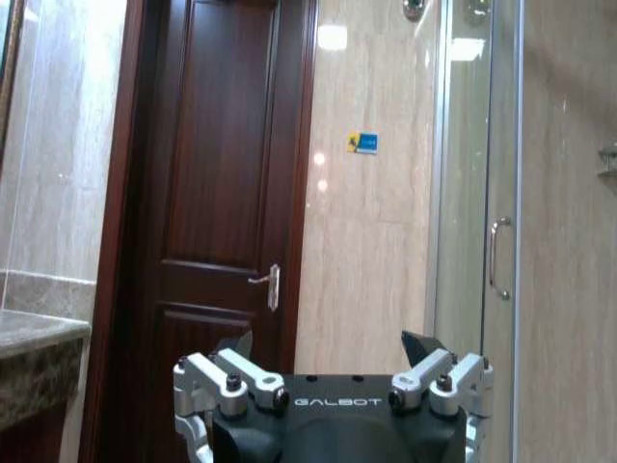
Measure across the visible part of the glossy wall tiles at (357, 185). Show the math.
Real span ≈ 46.4 cm
Endpoints: (309, 182), (429, 190)
Span in pixels = √((429 - 309)² + (190 - 182)²) = 120 px
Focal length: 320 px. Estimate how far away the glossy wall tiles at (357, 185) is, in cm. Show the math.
Distance from the camera = focal length × real span / span in pixels = 320 × 46.4 / 120 = 123.7 cm
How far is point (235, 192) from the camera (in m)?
1.337
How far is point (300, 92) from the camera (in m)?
1.278
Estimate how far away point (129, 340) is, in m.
1.307
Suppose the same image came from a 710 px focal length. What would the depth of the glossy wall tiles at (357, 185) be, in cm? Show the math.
Distance from the camera = focal length × real span / span in pixels = 710 × 46.4 / 120 = 274.5 cm
